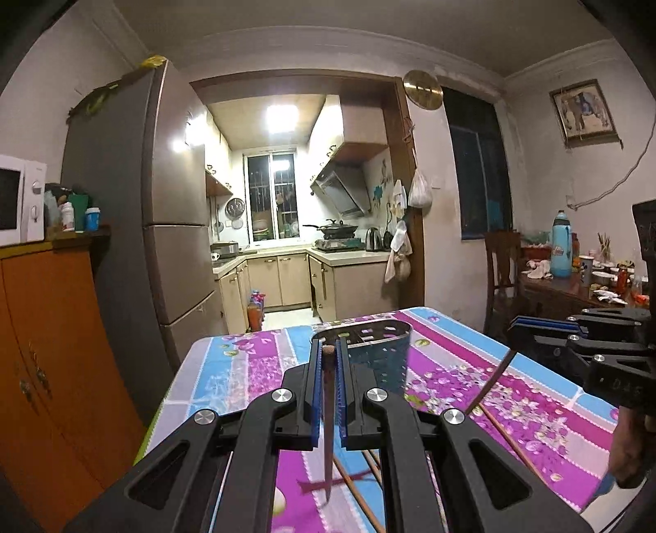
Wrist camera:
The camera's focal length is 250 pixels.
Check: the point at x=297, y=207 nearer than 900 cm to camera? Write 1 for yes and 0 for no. 1
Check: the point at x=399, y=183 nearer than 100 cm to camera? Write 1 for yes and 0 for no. 0
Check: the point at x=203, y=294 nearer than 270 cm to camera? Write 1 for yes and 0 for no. 1
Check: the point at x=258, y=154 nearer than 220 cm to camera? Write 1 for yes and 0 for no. 0
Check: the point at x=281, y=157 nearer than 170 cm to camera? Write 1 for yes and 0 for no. 0
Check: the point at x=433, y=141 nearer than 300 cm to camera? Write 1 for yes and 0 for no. 1
